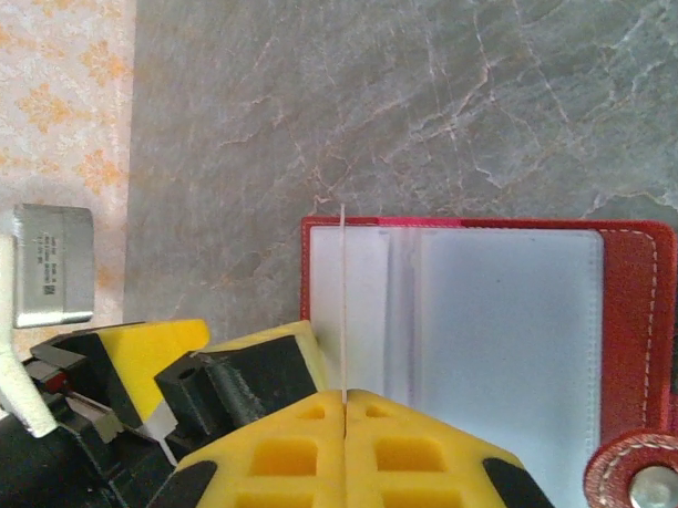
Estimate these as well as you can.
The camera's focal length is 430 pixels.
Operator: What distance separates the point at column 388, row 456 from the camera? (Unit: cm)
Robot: 7.2
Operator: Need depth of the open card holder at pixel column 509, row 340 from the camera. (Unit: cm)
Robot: 13.1
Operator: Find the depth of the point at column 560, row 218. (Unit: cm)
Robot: 12.4
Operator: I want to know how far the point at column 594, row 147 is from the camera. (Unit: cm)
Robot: 11.7
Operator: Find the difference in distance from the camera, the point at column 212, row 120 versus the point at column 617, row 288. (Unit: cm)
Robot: 23.2
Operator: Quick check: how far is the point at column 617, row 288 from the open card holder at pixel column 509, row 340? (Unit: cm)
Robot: 3.5
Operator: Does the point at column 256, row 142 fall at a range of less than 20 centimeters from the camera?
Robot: no
